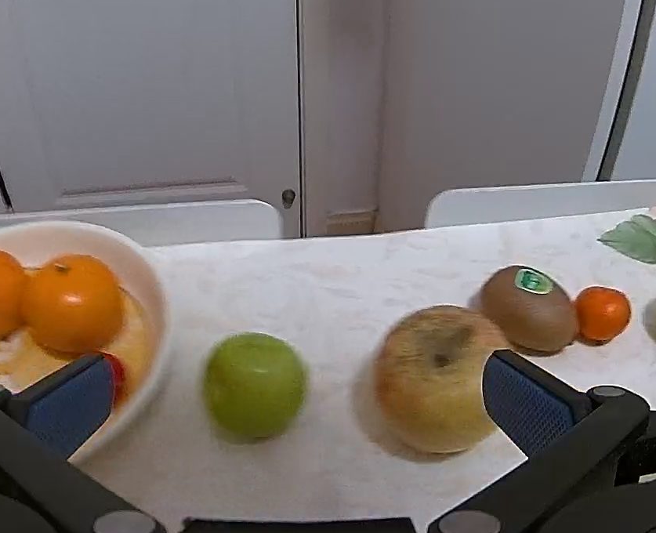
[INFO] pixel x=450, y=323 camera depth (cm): 28
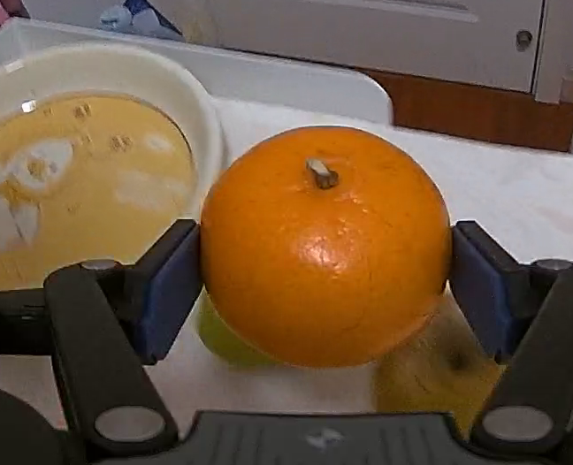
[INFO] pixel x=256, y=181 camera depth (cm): 13
